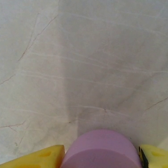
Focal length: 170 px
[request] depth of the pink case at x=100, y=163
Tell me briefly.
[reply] In this image, the depth of the pink case at x=100, y=163 is roughly 2.8 in.
